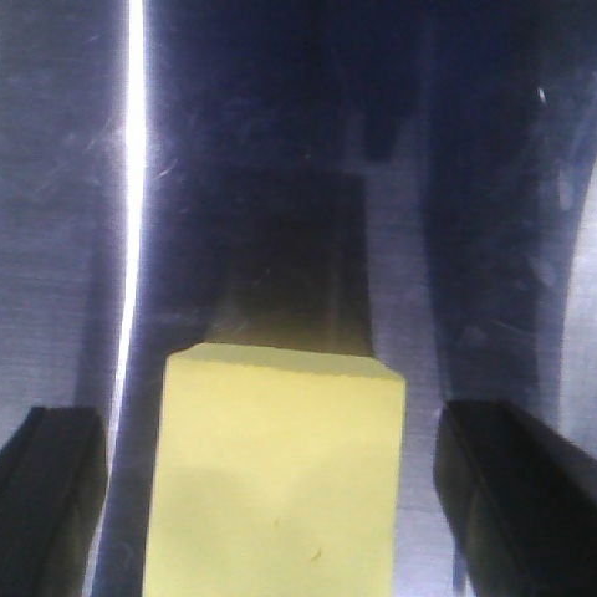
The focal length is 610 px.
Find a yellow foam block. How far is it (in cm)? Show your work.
Location: (277, 463)
Opposite edges: (156, 468), (396, 486)
Span in the image = sqrt((396 - 156)^2 + (486 - 468)^2) = 241 px
True span: about 5.3 cm
Distance = focal length * true span / span in the image = 610 * 5.3 / 241 = 13.4 cm
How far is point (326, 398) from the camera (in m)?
0.138
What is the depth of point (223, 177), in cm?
20.4
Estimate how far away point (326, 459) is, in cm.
13.4
